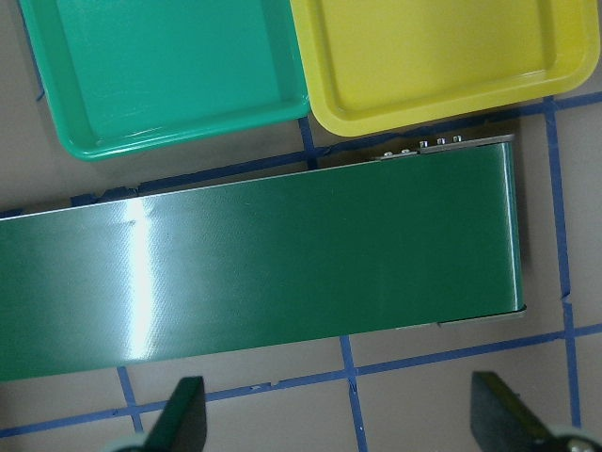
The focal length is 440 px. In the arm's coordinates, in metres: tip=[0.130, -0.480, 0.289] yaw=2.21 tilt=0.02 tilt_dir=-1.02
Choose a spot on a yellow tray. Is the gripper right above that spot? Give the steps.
Yellow tray: at (389, 63)
Where the gripper would land: (321, 263)
Offset right in the image ≈ 0.070 m
Offset up in the image ≈ 0.183 m
Image right, in the arm's axes = (cos(yaw), sin(yaw)) = (cos(2.21), sin(2.21)) = (-0.597, 0.803)
Image up, in the arm's axes = (-sin(yaw), cos(yaw)) = (-0.803, -0.597)
Move = offset right · image right + offset up · image up = 0.070 · (-0.597, 0.803) + 0.183 · (-0.803, -0.597) = (-0.189, -0.053) m
New position = tip + move = (0.130, -0.480) + (-0.189, -0.053) = (-0.059, -0.533) m
Length of the move = √((-0.189)² + (-0.053)²) = 0.196 m
Lined up (within 0.02 m)? 0.196 ≥ 0.02, so no
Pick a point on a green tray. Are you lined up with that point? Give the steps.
Green tray: at (141, 74)
Where the gripper would land: (321, 263)
Offset right in the image ≈ -0.171 m
Offset up in the image ≈ 0.178 m
Image right, in the arm's axes = (cos(yaw), sin(yaw)) = (cos(2.21), sin(2.21)) = (-0.597, 0.803)
Image up, in the arm's axes = (-sin(yaw), cos(yaw)) = (-0.803, -0.597)
Move = offset right · image right + offset up · image up = -0.171 · (-0.597, 0.803) + 0.178 · (-0.803, -0.597) = (-0.041, -0.244) m
New position = tip + move = (0.130, -0.480) + (-0.041, -0.244) = (0.089, -0.724) m
Length of the move = √((-0.041)² + (-0.244)²) = 0.247 m
Lined up (within 0.02 m)? 0.247 ≥ 0.02, so no
